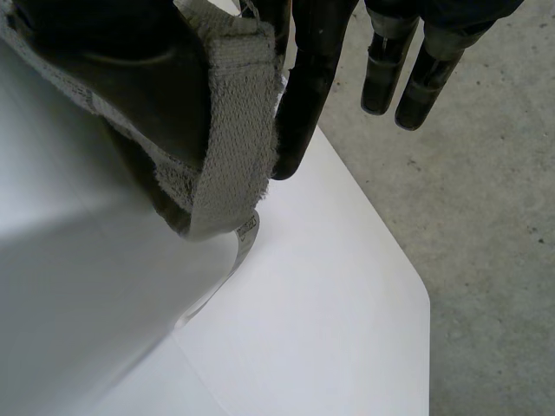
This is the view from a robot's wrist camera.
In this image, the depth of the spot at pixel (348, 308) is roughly 38.2 cm.
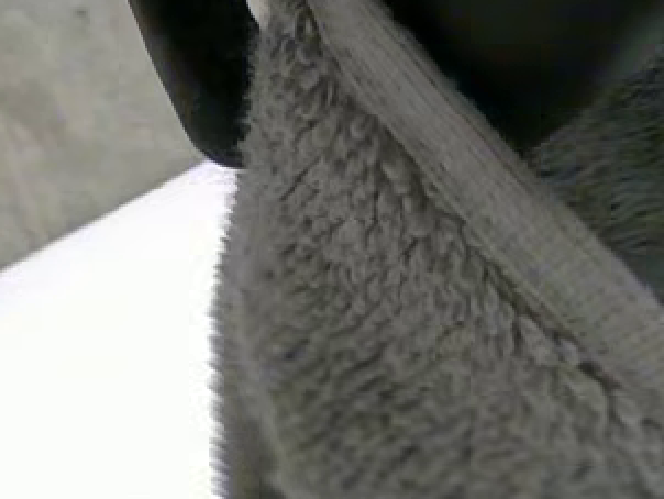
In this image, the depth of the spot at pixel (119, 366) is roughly 46.1 cm.
